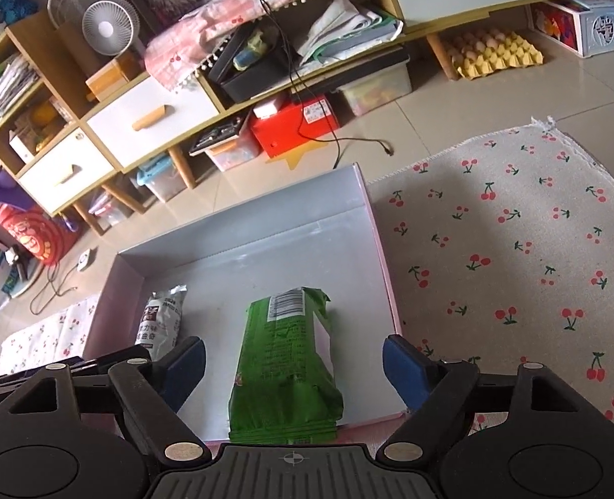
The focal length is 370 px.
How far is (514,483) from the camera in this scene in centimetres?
4.4

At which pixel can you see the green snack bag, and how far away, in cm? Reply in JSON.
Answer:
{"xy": [289, 358], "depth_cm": 17.6}

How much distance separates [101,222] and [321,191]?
1.235 meters

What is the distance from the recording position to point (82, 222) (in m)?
1.246

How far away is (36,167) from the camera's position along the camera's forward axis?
0.975 meters

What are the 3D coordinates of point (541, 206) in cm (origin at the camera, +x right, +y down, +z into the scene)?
(16.8, -3.1, 23.0)

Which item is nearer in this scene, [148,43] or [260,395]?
[260,395]

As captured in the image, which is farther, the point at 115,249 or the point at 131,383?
the point at 115,249

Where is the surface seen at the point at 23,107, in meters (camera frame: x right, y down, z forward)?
(-0.941, -0.478, 0.918)

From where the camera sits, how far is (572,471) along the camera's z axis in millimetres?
43

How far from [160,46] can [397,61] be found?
633mm

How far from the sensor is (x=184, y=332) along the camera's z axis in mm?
297

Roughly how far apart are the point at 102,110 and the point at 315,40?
2.007 ft

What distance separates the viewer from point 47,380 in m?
0.071

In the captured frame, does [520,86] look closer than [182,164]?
Yes

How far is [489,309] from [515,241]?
56mm

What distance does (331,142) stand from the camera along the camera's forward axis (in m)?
0.990

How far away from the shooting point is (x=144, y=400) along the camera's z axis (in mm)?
71
